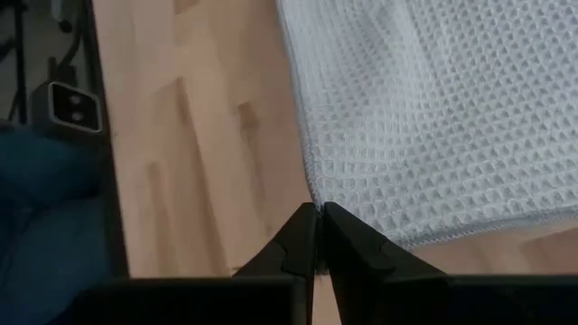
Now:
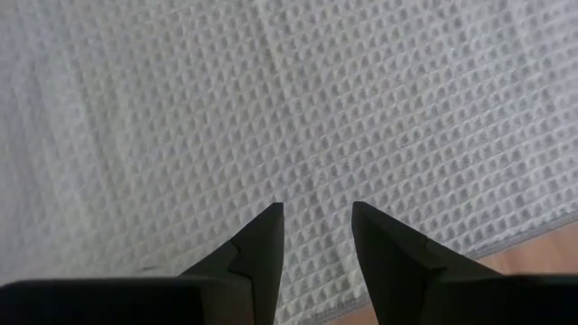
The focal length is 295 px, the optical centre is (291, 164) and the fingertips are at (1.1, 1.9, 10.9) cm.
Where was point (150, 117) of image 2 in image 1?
[464, 39]
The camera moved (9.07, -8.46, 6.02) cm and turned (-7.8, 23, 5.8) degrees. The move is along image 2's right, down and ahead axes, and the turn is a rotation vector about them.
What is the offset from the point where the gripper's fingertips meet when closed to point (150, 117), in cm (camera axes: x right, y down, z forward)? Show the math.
Match in image 1: (464, 39)
Lens distortion: small
With the camera's turn undone = (464, 39) rotated by (7.8, -23, -5.8) degrees = (322, -2)
Parallax in x = 322 − 150 = 172 px
Pixels from centre = 322 − 291 = 31 px
Depth = (focal length × move right − pixels from centre × move ahead) ÷ parallax = (295 × 9.07 − 31 × 6.02) ÷ 172 = (2675.65 − 186.62) ÷ 172 = 2489.03 ÷ 172 = 14.5 cm
Right of the camera = (x − centre x) × depth ÷ focal length = (150 − 291) × 14.5 ÷ 295 = -6.9 cm
Down from the camera = (y − centre y) × depth ÷ focal length = (117 − 164) × 14.5 ÷ 295 = -2.3 cm
Offset = (right, down, depth) − fingertips = (-6.9, -2.3, 14.5) − (1.1, 1.9, 10.9) = (-8.0, -4.2, 3.6) cm
Would the fingertips close on that exact spot? no
